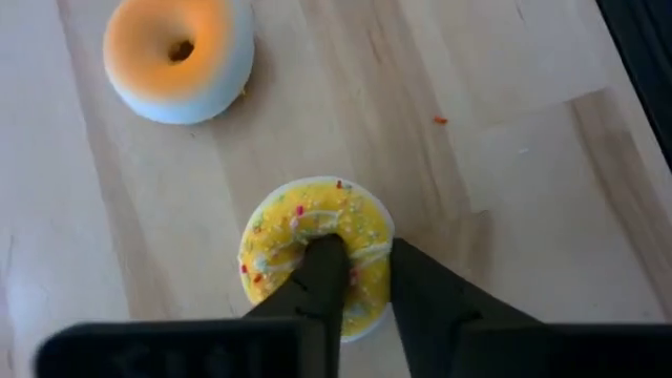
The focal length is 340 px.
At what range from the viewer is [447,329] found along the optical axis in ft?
0.20

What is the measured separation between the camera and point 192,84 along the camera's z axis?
105 millimetres

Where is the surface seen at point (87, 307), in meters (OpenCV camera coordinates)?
(-0.090, 0.041, 0.120)

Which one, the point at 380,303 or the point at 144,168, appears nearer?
the point at 380,303

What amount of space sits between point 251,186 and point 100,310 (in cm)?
7.0

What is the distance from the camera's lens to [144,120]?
0.12 m

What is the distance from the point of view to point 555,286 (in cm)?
10.9

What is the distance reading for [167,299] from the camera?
0.12m

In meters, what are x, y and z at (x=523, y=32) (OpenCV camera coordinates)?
(0.064, -0.056, 0.117)

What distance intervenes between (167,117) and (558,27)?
0.14 metres

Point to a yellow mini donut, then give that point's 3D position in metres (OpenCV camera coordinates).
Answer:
(303, 226), at (-0.010, 0.010, 0.097)

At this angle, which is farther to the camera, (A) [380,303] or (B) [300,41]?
(B) [300,41]

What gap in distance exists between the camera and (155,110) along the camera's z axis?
108mm

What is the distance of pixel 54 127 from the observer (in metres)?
0.13

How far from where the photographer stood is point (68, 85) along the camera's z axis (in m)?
0.13

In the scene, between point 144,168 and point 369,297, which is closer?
point 369,297

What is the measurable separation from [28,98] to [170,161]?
0.205ft

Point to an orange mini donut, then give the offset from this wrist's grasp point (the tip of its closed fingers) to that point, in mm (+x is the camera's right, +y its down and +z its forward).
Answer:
(179, 53), offset (-64, -66, 3)

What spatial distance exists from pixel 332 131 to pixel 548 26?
83mm

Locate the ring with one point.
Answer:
(368, 235)
